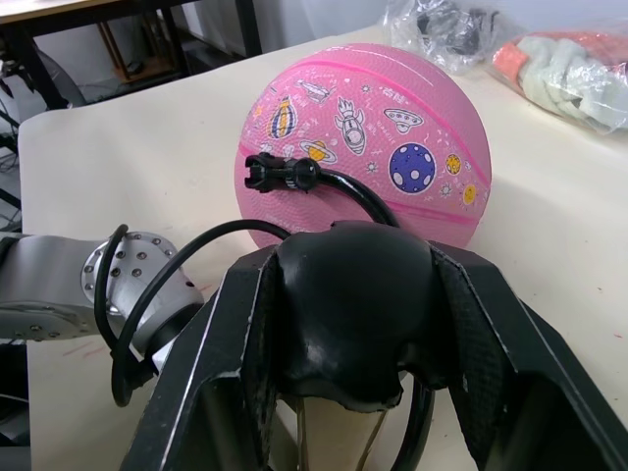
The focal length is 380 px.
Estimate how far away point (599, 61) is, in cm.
45.4
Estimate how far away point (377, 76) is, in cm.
21.7
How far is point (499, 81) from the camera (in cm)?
56.9
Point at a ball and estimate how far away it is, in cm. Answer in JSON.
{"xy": [376, 113], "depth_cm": 20.8}
